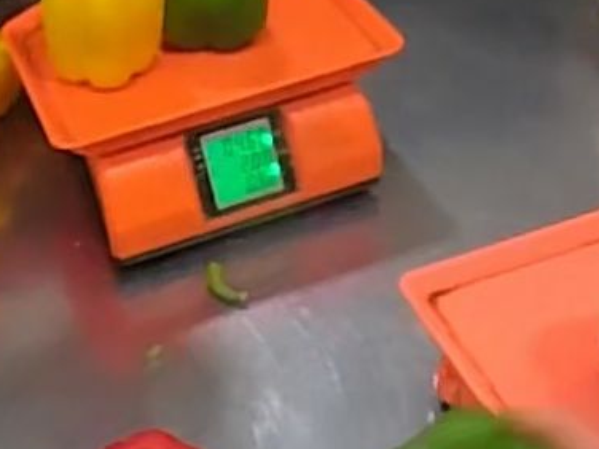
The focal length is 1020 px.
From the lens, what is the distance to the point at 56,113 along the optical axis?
75.9cm

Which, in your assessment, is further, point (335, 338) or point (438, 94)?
point (438, 94)

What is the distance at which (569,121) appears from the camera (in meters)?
0.99

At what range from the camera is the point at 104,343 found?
0.81 metres

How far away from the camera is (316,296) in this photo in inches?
30.86

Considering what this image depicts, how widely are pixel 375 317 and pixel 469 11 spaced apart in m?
0.46

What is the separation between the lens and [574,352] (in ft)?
1.94

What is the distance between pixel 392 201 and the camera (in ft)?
2.77

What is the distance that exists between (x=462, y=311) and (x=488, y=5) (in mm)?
574

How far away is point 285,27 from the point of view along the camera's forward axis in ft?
2.71

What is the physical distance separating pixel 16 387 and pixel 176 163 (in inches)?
8.05

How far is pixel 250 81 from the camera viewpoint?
2.611 ft

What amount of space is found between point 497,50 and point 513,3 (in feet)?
0.26

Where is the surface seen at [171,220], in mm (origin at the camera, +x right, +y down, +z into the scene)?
(-98, -3, 775)

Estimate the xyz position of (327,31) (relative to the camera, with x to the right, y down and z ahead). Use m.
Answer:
(0.022, -0.155, 0.823)

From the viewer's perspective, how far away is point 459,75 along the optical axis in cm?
103.5

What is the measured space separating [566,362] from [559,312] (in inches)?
1.41

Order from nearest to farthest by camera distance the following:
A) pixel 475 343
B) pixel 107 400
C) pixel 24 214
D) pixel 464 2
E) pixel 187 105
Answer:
pixel 475 343
pixel 107 400
pixel 187 105
pixel 24 214
pixel 464 2

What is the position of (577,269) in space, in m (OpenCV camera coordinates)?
(0.165, 0.027, 0.634)

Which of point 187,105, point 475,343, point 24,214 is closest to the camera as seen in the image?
point 475,343

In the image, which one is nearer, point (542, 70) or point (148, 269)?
point (148, 269)

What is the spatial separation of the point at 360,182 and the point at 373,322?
0.12m

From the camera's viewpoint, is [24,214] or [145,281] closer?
[145,281]
